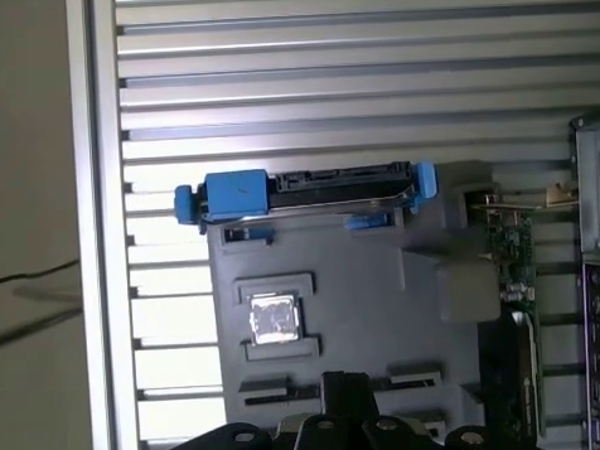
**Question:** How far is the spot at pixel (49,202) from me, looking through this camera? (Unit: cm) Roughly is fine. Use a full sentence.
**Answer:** The spot at pixel (49,202) sits 116 centimeters from the camera.

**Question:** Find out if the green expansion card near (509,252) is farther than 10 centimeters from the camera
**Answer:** yep

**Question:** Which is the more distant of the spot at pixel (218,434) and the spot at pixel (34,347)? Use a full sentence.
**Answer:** Between the spot at pixel (218,434) and the spot at pixel (34,347), the greater distance from the camera belongs to the spot at pixel (34,347).

